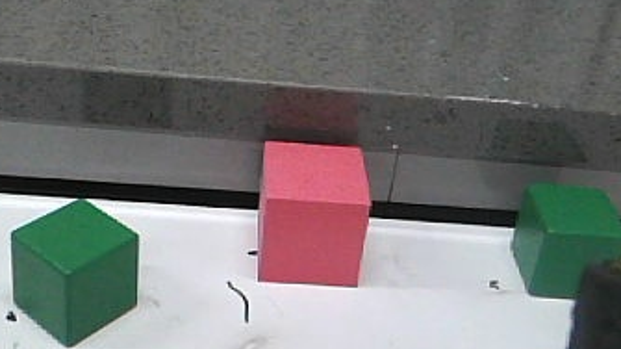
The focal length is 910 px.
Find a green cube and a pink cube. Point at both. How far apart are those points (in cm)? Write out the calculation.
Green cube: pixel (73, 253), depth ≈ 46.0 cm
Pink cube: pixel (316, 197), depth ≈ 50.1 cm
Gap in the image plane ≈ 12.7 cm
Depth gap = 50.1 - 46.0 = 4.1 cm
Distance = sqrt(gap in the image plane^2 + depth gap^2) = sqrt(12.7^2 + 4.1^2) = 13.3 cm
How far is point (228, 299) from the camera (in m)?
0.511
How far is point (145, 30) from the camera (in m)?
0.587
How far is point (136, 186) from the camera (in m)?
0.587
